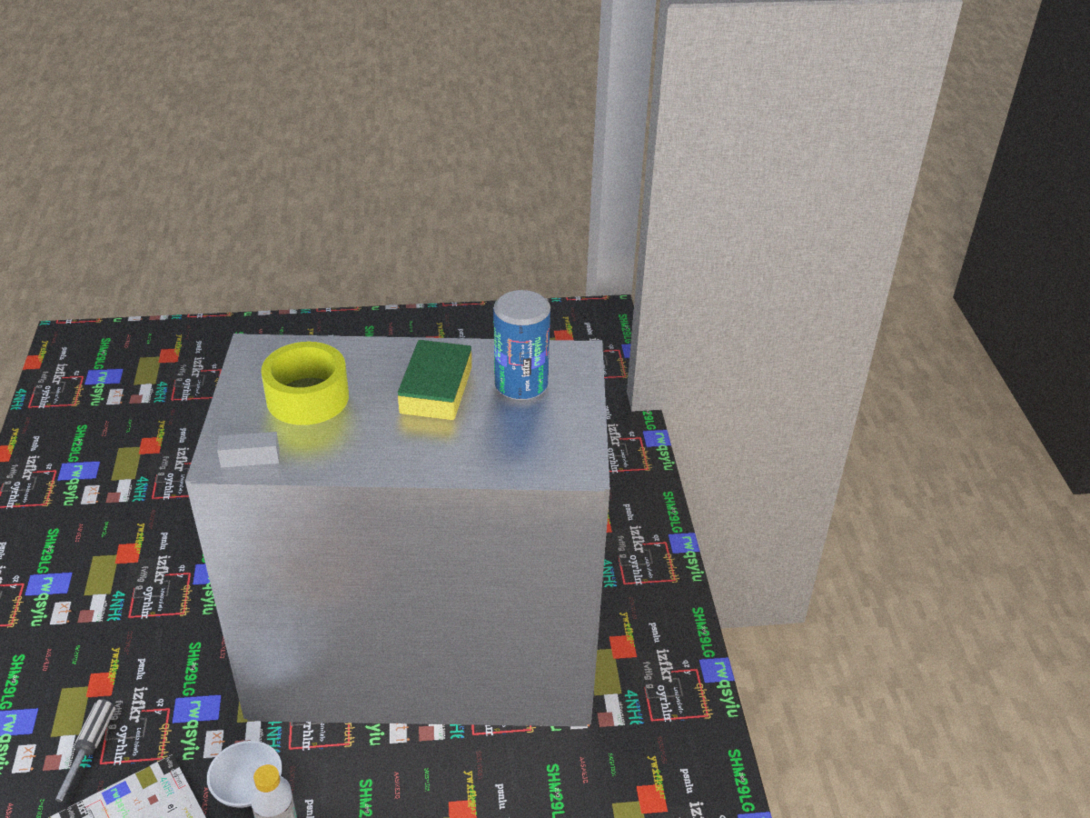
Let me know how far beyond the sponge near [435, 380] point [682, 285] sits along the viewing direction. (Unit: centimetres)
54
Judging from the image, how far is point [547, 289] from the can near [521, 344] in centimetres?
213
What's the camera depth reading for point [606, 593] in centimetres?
183
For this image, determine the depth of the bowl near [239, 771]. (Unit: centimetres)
158
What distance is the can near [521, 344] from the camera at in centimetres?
140
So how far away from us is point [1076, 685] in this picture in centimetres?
249
